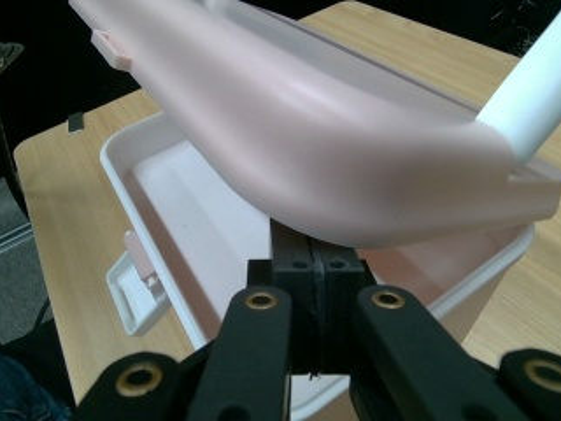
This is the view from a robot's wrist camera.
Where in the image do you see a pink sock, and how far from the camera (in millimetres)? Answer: I don't see a pink sock.
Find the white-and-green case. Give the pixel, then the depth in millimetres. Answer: This image doesn't seem to have a white-and-green case in it.
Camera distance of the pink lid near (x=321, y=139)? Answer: 75 mm
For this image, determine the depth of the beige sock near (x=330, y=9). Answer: No beige sock in view, so I can't say.
